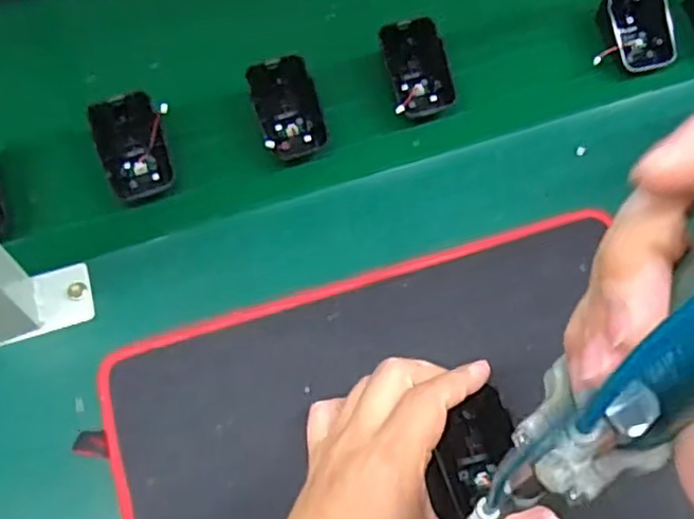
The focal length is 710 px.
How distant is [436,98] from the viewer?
504 mm

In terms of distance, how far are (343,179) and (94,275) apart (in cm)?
17.3

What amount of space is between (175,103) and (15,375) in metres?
0.210

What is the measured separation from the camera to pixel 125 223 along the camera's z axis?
0.461 metres

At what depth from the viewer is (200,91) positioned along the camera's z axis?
0.506 meters

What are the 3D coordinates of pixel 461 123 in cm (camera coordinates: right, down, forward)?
(8.1, -9.7, 50.1)

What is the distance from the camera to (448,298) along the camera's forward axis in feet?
1.461

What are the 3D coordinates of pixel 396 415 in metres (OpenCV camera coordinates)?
(0.024, 0.077, 0.346)

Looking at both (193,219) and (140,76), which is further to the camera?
(140,76)

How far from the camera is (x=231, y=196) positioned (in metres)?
0.471

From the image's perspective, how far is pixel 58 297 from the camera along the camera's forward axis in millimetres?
434

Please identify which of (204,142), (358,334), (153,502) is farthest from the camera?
(204,142)

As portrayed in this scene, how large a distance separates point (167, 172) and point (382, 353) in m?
0.186

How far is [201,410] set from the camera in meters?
0.408

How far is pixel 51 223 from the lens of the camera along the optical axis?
1.521ft

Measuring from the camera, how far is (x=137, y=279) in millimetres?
445

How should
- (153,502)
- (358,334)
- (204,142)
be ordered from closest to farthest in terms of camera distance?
(153,502)
(358,334)
(204,142)

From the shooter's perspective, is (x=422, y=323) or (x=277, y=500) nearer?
(x=277, y=500)

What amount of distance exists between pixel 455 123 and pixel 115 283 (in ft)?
0.841

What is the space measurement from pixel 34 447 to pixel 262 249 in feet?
0.575

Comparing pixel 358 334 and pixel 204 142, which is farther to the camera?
pixel 204 142

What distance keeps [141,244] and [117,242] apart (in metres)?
0.015

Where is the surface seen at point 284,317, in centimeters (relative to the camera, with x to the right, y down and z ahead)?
(-3.9, 3.6, 43.4)
